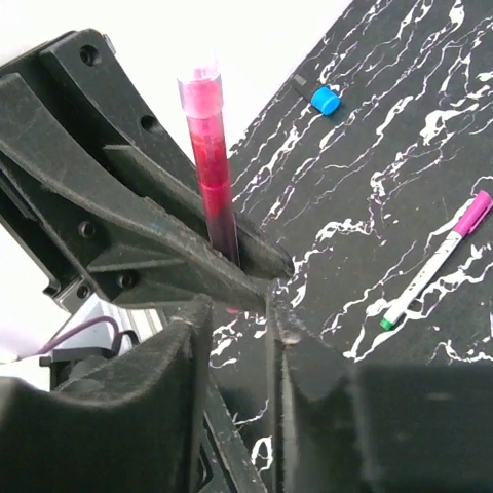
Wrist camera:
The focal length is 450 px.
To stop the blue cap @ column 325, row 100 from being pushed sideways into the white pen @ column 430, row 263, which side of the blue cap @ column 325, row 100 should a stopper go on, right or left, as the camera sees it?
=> right
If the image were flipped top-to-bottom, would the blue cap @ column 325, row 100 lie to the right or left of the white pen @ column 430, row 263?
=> left
